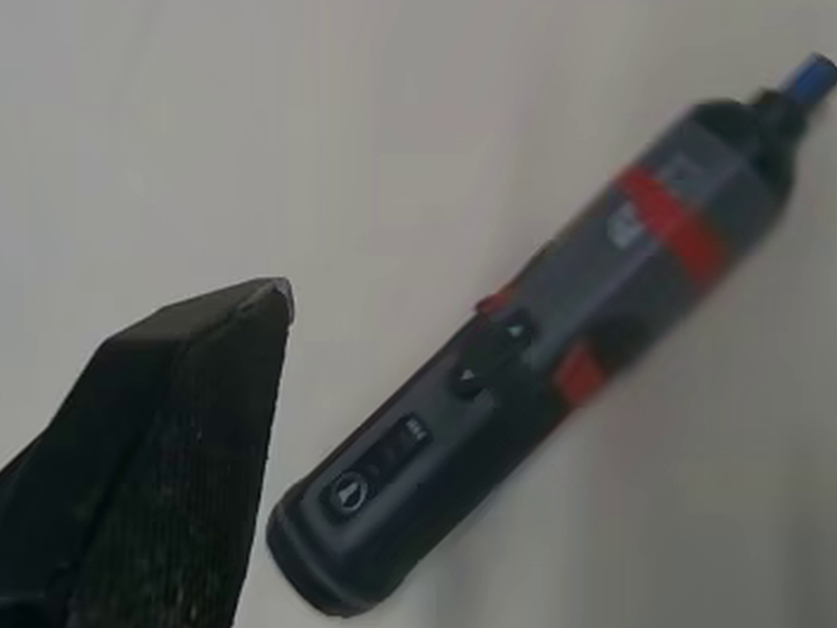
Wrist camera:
The estimate for the length of the electric screwdriver is 174 mm.
In reality, the electric screwdriver is 32 mm wide.
The camera is separated from the electric screwdriver by 212 mm.
